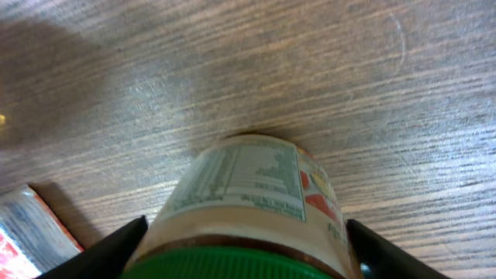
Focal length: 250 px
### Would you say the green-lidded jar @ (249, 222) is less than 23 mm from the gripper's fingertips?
No.

